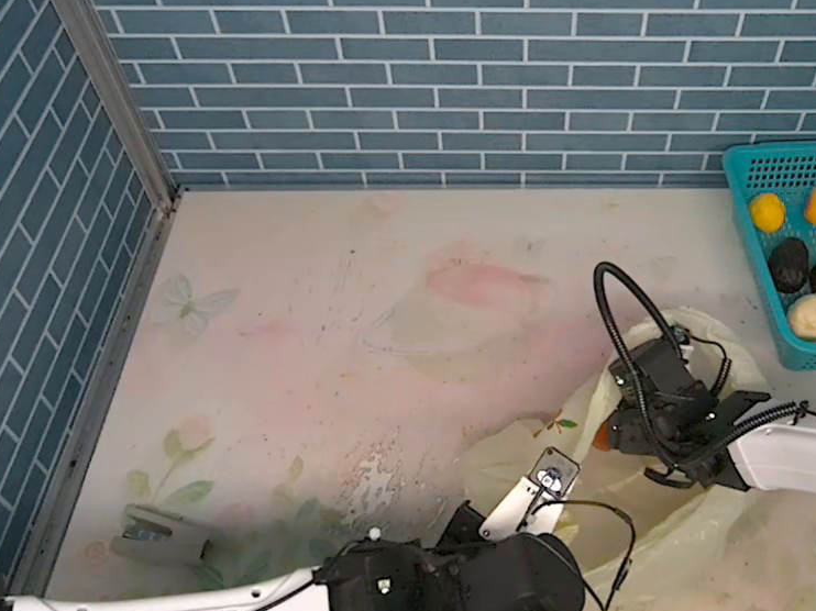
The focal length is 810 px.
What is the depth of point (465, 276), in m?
1.141
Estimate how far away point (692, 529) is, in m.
0.719
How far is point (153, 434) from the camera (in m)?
0.977
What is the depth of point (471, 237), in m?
1.181
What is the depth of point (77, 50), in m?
1.048
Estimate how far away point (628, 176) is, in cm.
126.5
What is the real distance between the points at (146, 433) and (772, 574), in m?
0.744
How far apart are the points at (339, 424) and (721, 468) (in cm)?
49.3
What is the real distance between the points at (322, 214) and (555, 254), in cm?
36.0
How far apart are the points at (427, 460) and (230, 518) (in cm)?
22.7
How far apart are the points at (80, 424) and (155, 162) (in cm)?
40.2
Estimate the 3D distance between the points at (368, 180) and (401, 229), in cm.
13.5
